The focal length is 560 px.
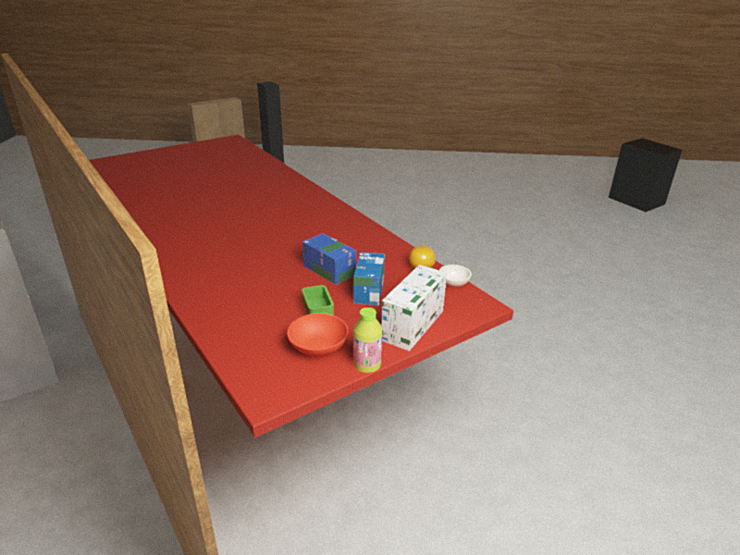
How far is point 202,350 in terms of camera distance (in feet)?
3.893

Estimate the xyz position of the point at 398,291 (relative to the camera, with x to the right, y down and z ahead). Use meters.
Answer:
(0.060, 0.030, 1.197)

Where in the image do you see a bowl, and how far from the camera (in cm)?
(317, 334), 123.1 cm

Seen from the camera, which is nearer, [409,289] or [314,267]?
[409,289]

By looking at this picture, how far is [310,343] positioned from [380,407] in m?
0.867

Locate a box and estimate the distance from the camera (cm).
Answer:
(329, 258), 139.0 cm

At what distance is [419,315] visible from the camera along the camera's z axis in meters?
1.189

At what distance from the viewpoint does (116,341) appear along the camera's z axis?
1.386 m

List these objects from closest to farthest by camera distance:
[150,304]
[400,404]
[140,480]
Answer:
[150,304] → [140,480] → [400,404]

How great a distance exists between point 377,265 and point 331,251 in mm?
135

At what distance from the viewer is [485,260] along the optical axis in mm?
2912

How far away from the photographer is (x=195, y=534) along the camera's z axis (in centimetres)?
114.1

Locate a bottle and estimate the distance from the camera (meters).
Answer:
(367, 342), 1.095 meters

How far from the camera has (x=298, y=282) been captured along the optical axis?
142.2cm

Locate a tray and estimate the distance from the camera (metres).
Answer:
(317, 301), 1.347 metres

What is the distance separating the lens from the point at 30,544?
60.21 inches

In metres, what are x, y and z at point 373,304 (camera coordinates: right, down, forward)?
(0.008, 0.065, 1.340)

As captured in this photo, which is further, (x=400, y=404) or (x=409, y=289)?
(x=400, y=404)

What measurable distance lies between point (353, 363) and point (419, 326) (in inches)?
6.55

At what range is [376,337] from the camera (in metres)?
1.095

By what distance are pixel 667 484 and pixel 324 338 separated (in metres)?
1.243
